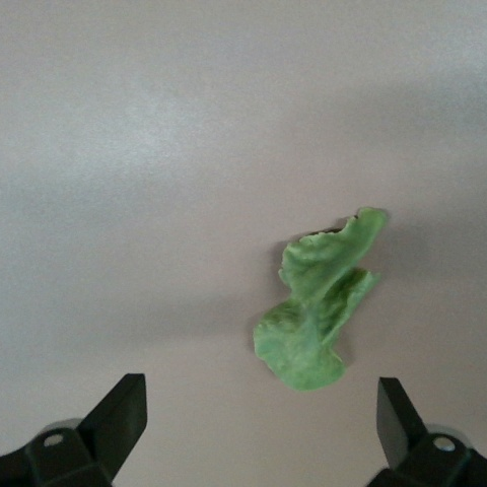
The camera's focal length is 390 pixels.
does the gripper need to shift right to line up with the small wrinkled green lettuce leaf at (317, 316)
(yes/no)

Yes.

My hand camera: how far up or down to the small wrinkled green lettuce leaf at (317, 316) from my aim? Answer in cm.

1.4 centimetres up in the wrist view.

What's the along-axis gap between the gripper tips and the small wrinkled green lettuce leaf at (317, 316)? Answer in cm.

7.6 centimetres more.

